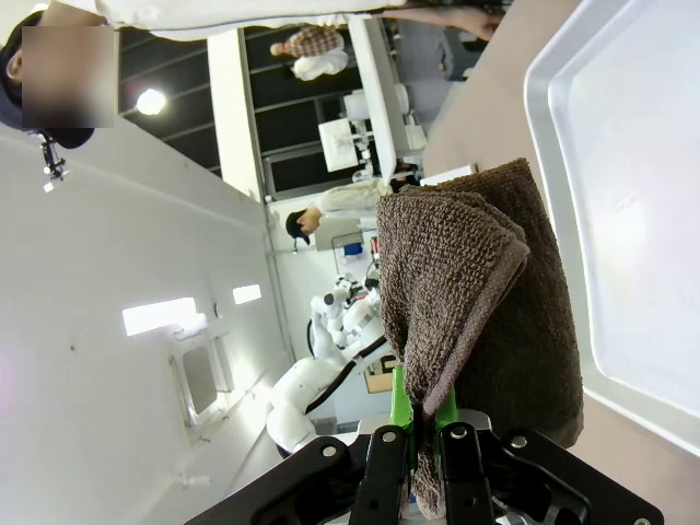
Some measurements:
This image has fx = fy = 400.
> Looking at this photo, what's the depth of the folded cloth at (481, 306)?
Roughly 116 millimeters.
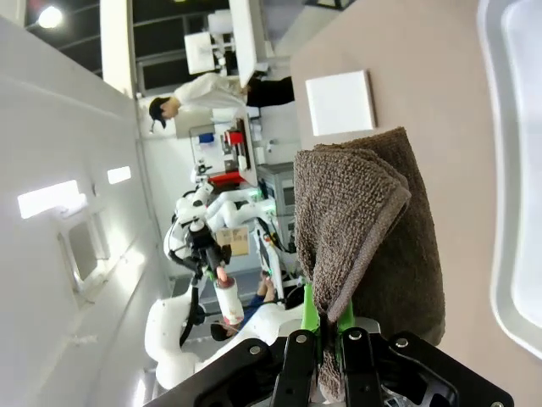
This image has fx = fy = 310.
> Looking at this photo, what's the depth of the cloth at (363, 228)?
Roughly 110 millimeters.
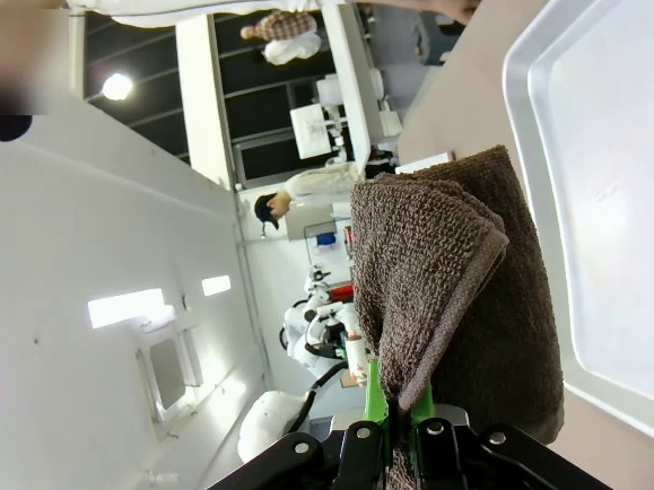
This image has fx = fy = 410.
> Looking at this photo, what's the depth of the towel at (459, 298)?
Roughly 111 millimeters.
